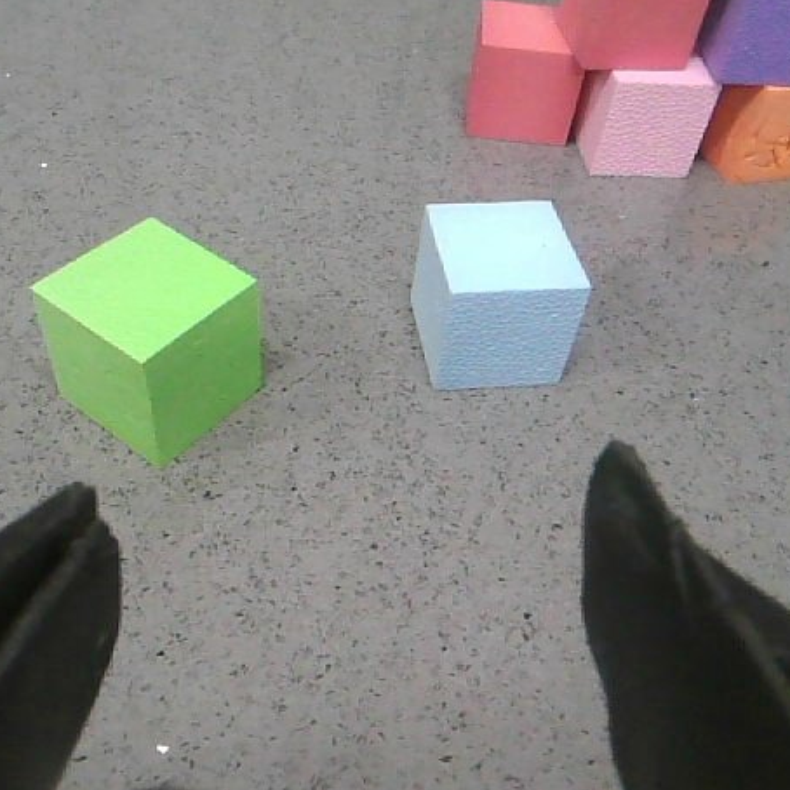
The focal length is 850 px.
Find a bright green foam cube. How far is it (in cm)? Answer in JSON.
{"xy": [150, 321], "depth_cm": 31.1}
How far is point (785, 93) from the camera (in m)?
0.471
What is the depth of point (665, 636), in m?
0.092
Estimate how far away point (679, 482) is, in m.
0.353
